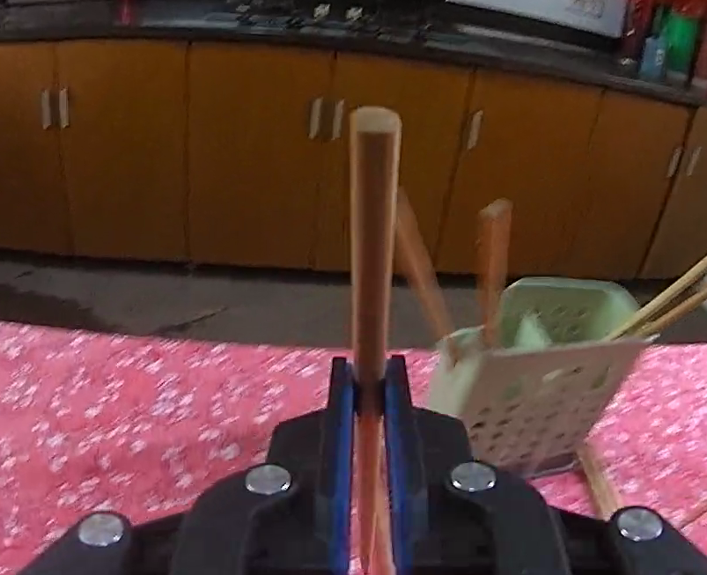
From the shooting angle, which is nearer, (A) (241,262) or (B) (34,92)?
(B) (34,92)

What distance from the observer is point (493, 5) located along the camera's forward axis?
5.788ft

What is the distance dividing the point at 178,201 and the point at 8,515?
4.246ft

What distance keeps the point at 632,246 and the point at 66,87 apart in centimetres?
188.9

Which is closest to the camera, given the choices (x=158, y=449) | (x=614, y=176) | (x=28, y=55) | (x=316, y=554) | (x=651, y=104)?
(x=316, y=554)

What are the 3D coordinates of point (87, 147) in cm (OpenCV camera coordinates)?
(-75.3, -38.0, 135.9)

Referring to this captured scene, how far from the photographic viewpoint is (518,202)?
62.85 inches

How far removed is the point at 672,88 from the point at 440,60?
823 millimetres

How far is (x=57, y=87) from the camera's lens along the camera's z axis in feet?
4.094

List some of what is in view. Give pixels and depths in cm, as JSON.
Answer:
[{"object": "pale green perforated utensil holder", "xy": [534, 381], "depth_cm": 31.1}, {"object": "red flowered table", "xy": [37, 460], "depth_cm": 32.9}, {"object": "dark counter", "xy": [195, 23], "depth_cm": 125.0}, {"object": "wooden chopstick", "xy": [373, 230], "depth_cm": 9.0}]

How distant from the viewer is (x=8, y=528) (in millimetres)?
278

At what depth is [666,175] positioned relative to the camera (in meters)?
1.584

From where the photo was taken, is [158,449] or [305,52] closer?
[158,449]

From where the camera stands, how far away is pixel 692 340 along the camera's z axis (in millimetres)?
1669

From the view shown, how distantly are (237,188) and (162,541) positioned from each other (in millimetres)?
1477

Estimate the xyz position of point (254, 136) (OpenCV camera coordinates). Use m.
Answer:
(-0.268, -0.402, 1.402)

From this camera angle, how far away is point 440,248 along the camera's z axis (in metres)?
1.666

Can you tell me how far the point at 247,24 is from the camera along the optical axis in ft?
4.199
